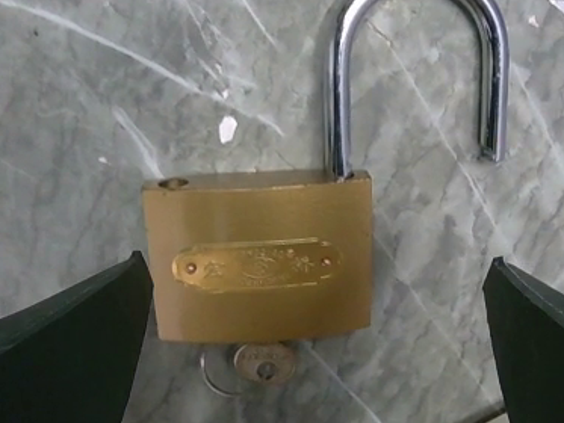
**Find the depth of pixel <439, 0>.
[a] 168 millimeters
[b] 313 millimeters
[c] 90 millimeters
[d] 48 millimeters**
[a] 168 millimeters

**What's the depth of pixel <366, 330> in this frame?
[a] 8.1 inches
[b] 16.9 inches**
[a] 8.1 inches

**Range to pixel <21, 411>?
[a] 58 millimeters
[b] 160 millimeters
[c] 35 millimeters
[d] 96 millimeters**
[d] 96 millimeters

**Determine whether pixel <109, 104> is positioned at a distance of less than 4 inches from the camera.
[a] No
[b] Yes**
[a] No

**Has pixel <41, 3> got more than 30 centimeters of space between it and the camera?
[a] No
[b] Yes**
[a] No

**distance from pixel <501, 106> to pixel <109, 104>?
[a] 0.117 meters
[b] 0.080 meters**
[a] 0.117 meters

